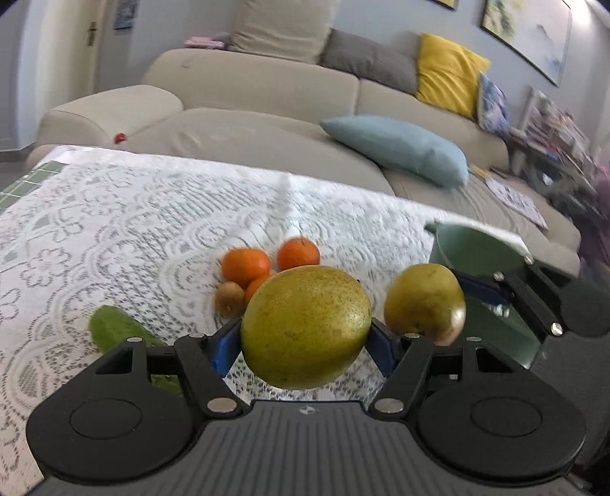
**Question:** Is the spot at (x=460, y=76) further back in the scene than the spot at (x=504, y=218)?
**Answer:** Yes.

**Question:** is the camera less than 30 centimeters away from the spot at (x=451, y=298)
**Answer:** Yes.

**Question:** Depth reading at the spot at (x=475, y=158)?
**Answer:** 126.8 centimeters.

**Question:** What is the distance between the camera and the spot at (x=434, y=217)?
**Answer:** 55.0 centimeters.

